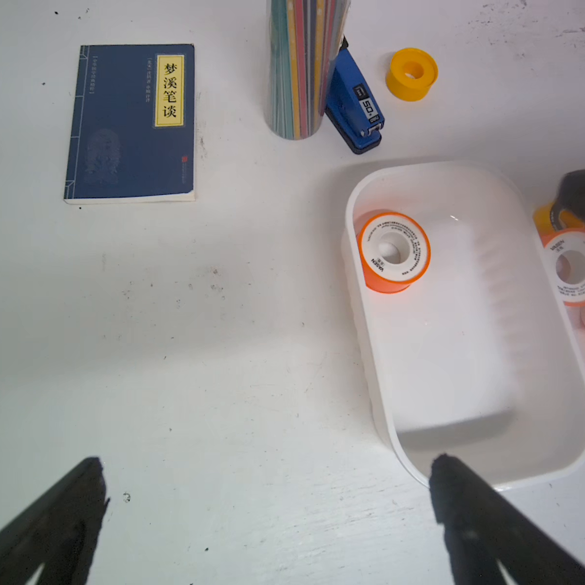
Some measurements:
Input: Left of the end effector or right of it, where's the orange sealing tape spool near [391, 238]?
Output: From what I can see, right.
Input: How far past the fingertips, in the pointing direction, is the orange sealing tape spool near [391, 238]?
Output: Still 9.5 in.
